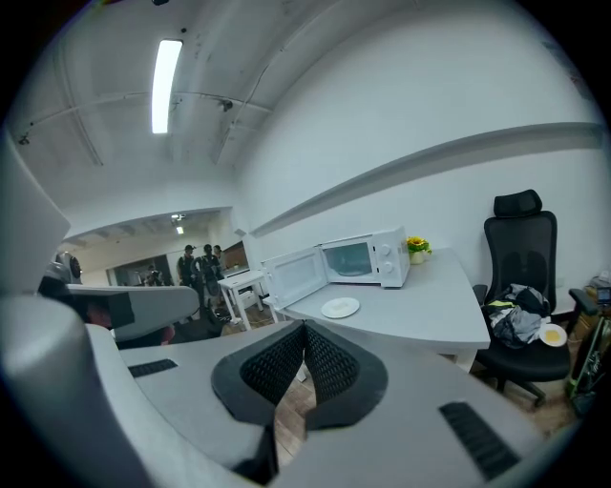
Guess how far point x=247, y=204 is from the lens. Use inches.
106.2in

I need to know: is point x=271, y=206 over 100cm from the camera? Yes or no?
yes

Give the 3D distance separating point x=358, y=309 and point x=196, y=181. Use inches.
131.6in

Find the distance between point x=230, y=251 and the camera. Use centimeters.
382.0cm

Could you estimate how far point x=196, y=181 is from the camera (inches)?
91.0in

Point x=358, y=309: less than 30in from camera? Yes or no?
yes

